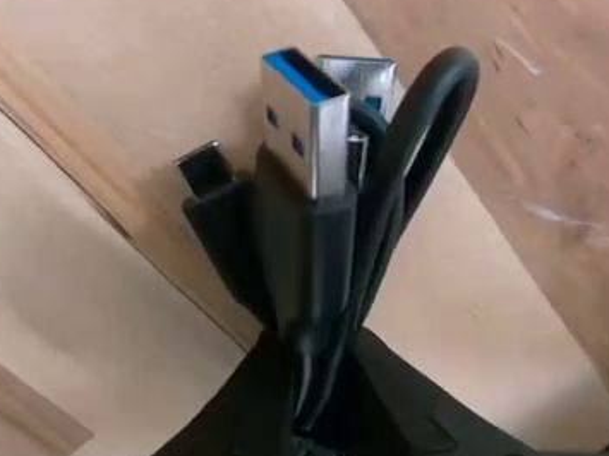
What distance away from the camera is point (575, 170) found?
10.5 cm

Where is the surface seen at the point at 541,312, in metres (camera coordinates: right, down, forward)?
(0.047, 0.017, 0.115)

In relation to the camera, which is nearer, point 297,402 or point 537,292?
point 297,402

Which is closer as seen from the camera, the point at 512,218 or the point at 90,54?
the point at 90,54

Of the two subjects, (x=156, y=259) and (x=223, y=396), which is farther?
(x=156, y=259)

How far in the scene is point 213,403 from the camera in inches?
2.80

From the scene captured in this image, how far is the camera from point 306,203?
78 millimetres

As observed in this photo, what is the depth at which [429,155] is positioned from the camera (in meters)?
0.092

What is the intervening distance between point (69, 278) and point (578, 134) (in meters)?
0.094

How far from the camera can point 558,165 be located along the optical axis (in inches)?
4.10

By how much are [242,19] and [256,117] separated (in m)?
0.015

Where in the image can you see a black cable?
(326, 203)

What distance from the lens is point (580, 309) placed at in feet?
0.380

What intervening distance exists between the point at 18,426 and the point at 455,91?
102 millimetres

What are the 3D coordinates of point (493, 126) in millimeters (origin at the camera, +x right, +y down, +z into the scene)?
(32, -17, 100)

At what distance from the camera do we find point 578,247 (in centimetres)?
11.1

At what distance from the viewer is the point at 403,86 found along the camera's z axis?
95 millimetres

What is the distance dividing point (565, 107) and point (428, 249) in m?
0.033
